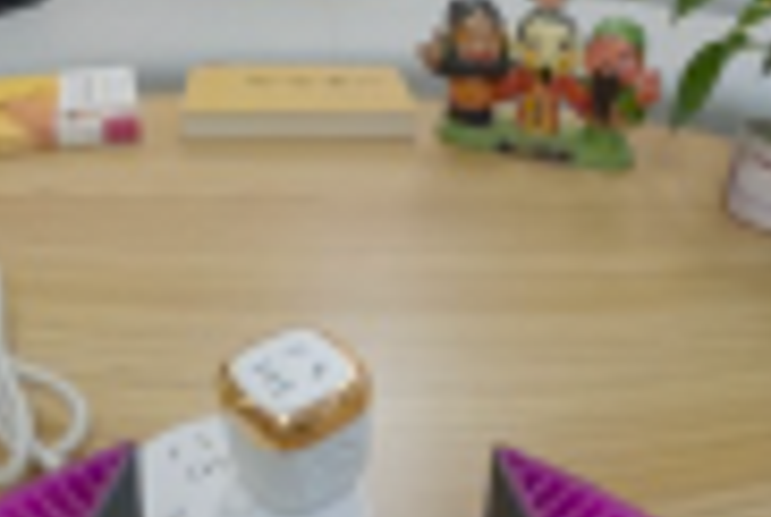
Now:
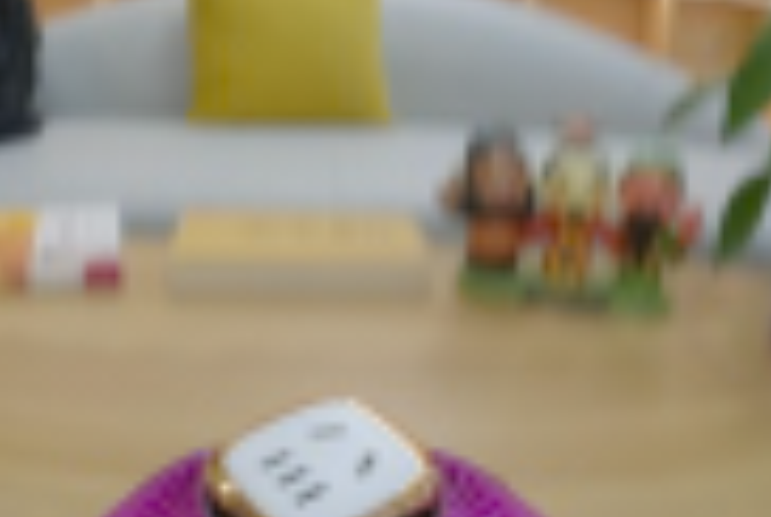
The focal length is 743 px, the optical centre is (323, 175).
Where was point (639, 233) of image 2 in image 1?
[603, 93]
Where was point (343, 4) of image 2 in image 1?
out of view
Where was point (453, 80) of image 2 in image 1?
out of view
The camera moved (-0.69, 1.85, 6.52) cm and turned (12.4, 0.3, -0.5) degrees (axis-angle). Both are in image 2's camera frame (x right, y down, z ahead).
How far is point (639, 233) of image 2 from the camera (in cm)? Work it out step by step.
Match in image 1: (603, 93)
Lens distortion: too large to triangulate
Depth by eye ≈ 52.0 cm
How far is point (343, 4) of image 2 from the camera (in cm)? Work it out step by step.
Match in image 1: out of view, so can't triangulate
Depth by eye ≈ 144.5 cm
